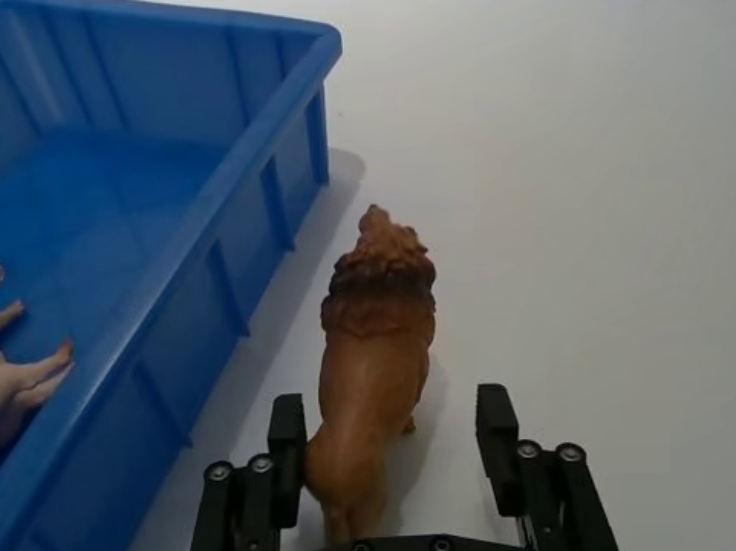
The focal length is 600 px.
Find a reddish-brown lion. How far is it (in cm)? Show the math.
Location: (377, 334)
Opposite edges: (320, 371), (425, 382)
Span in pixels = sqrt((425 - 320)**2 + (382 - 371)**2) = 106 px
Actual span ~ 3.1 cm
Distance from the camera = focal length * actual span / span in pixels = 600 * 3.1 / 106 = 17.5 cm
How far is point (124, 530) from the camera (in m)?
0.175
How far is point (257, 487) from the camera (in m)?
0.141
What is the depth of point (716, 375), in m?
0.220
